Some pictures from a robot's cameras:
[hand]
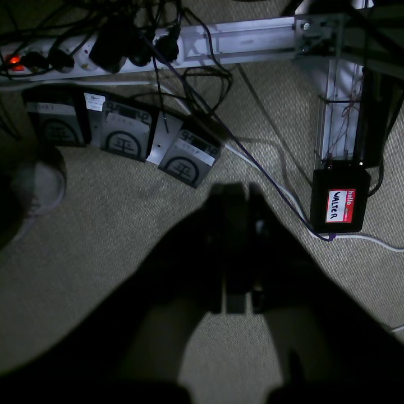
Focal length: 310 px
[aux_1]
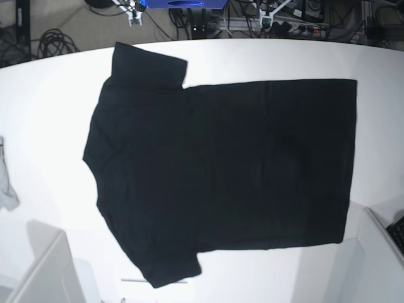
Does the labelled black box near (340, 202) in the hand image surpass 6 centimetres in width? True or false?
True.
